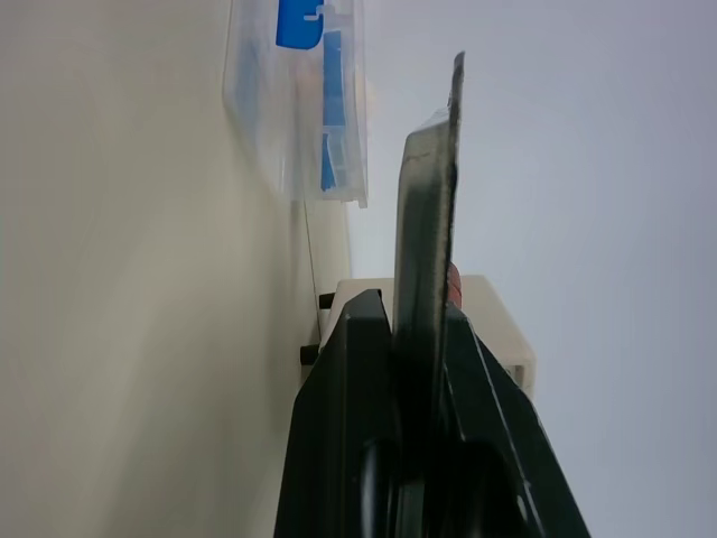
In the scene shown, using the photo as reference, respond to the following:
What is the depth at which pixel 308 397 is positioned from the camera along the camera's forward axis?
6.6 centimetres

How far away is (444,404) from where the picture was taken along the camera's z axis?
6.3cm

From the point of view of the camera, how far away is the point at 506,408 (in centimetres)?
6.3
